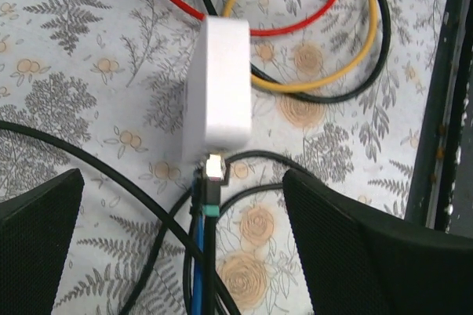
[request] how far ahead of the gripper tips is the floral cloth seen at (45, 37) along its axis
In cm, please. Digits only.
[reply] 14.4
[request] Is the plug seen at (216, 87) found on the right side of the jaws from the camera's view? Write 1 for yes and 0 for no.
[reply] 1
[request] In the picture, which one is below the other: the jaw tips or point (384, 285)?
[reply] point (384, 285)
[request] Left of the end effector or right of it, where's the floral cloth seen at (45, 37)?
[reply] left
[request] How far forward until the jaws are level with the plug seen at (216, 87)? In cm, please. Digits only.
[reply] 3.8
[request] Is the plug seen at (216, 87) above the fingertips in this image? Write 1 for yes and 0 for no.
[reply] 1
